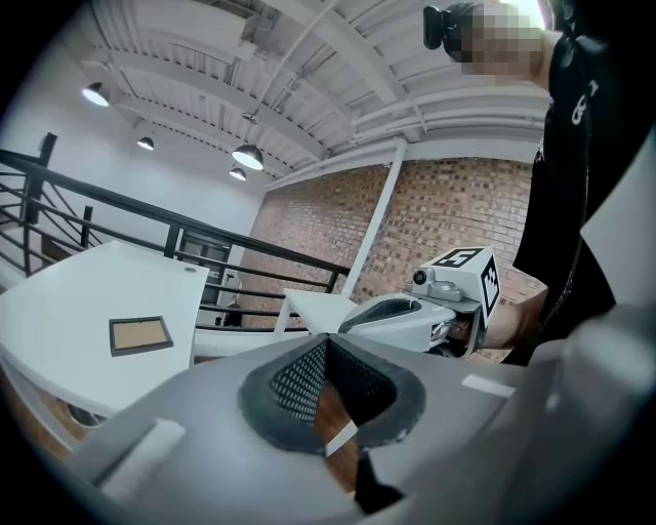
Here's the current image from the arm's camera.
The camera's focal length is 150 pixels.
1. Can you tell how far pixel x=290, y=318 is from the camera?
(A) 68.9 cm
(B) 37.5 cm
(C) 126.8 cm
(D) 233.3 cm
(D) 233.3 cm
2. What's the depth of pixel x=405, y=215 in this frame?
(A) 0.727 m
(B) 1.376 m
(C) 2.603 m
(B) 1.376 m
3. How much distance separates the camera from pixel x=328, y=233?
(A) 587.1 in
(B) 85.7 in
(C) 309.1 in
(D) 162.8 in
(B) 85.7 in
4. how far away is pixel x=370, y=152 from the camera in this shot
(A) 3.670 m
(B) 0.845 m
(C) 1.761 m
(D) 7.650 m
(C) 1.761 m
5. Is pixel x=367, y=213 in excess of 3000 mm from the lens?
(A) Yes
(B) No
(B) No
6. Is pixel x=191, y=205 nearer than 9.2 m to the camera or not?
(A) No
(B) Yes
(B) Yes
